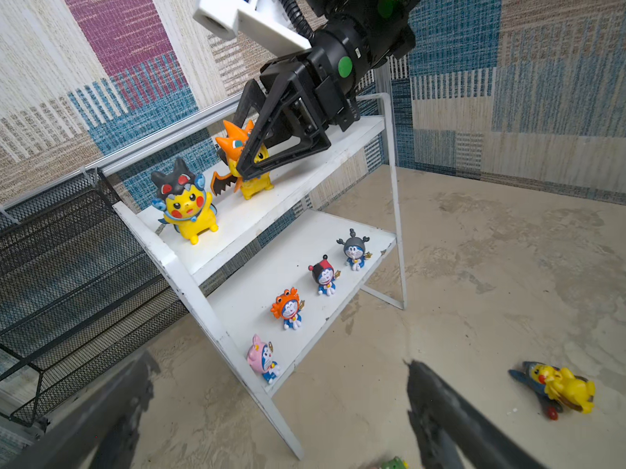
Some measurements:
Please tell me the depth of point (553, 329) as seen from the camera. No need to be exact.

443 millimetres

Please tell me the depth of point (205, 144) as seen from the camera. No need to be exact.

588 millimetres

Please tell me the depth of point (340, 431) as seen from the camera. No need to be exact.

396 millimetres

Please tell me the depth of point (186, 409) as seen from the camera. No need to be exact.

465 millimetres

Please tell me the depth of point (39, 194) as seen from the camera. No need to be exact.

393 millimetres

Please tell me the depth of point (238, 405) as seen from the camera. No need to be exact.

452 millimetres

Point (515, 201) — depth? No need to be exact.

662 millimetres

